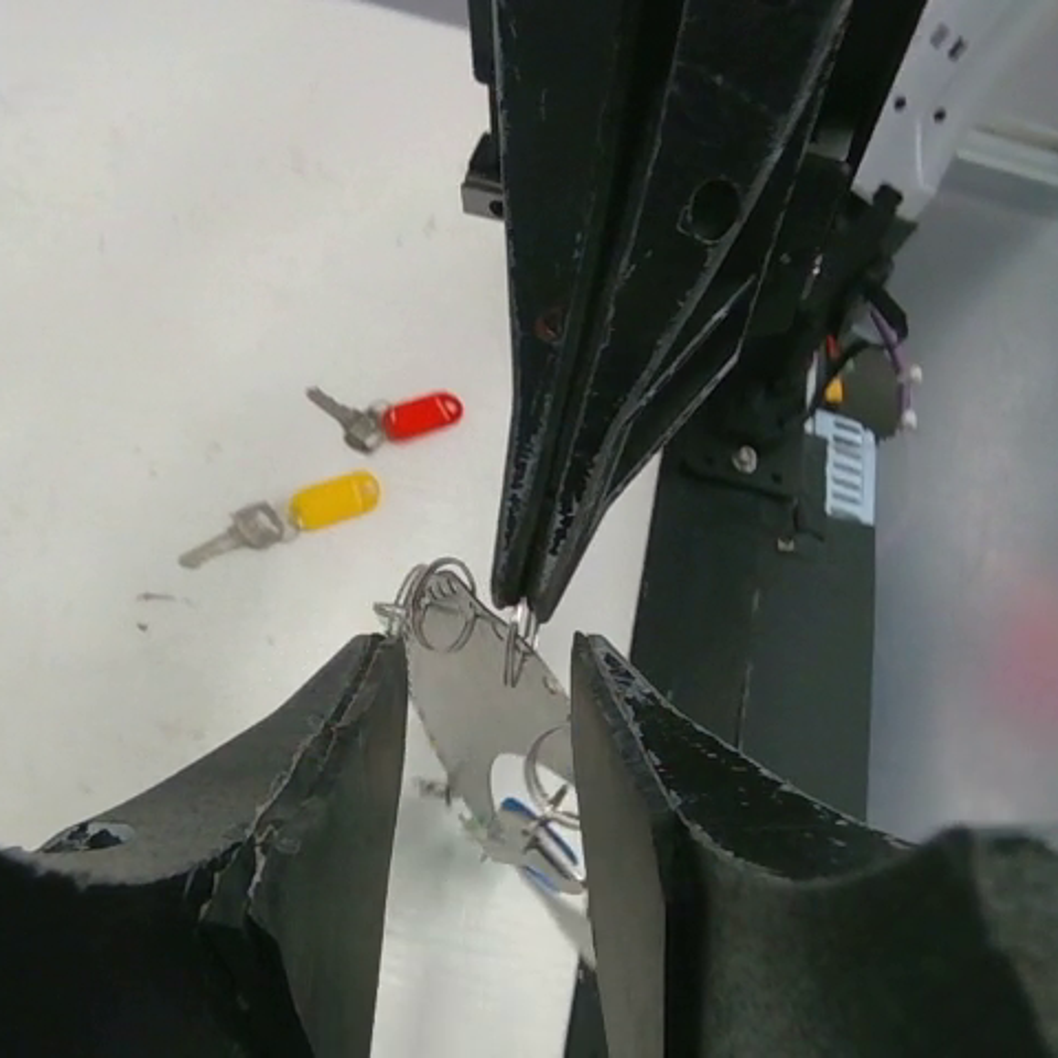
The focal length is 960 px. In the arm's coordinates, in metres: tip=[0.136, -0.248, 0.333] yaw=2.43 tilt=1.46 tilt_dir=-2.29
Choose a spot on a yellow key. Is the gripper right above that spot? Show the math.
Yellow key: at (342, 497)
Where the gripper would land: (460, 975)
Error right in the image ≈ -0.063 m
Error up in the image ≈ 0.214 m
Image right, in the arm's axes = (cos(yaw), sin(yaw)) = (cos(2.43), sin(2.43)) = (-0.757, 0.653)
Image up, in the arm's axes = (-sin(yaw), cos(yaw)) = (-0.653, -0.757)
Move = error right · image right + error up · image up = -0.063 · (-0.757, 0.653) + 0.214 · (-0.653, -0.757) = (-0.092, -0.203) m
New position = tip + move = (0.136, -0.248) + (-0.092, -0.203) = (0.044, -0.451) m
Length of the move = √((-0.092)² + (-0.203)²) = 0.223 m
Lined up (within 0.02 m)? 0.223 ≥ 0.02, so no
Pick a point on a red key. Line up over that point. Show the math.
Red key: at (426, 413)
Where the gripper would land: (460, 975)
Error right in the image ≈ -0.023 m
Error up in the image ≈ 0.270 m
Image right, in the arm's axes = (cos(yaw), sin(yaw)) = (cos(2.43), sin(2.43)) = (-0.757, 0.653)
Image up, in the arm's axes = (-sin(yaw), cos(yaw)) = (-0.653, -0.757)
Move = error right · image right + error up · image up = -0.023 · (-0.757, 0.653) + 0.270 · (-0.653, -0.757) = (-0.159, -0.219) m
New position = tip + move = (0.136, -0.248) + (-0.159, -0.219) = (-0.023, -0.467) m
Length of the move = √((-0.159)² + (-0.219)²) = 0.271 m
Already lined up (within 0.02 m)? 0.271 ≥ 0.02, so no
